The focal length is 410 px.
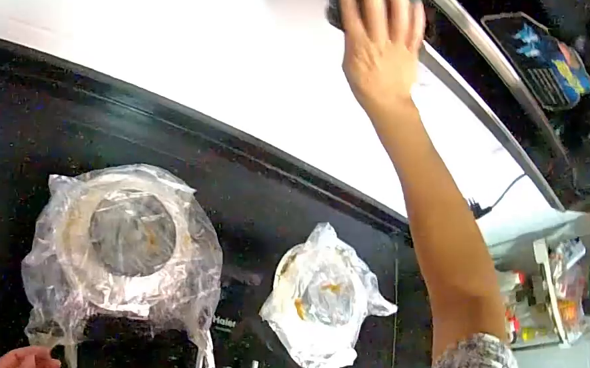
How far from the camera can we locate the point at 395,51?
397mm

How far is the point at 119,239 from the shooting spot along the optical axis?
1.785ft

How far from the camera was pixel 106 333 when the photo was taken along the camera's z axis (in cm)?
54.1

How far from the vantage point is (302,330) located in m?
0.721

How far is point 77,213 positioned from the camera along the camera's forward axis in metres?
0.534

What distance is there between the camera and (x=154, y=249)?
0.585 metres

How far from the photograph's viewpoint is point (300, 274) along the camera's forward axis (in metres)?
0.746

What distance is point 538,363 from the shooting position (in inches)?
39.60
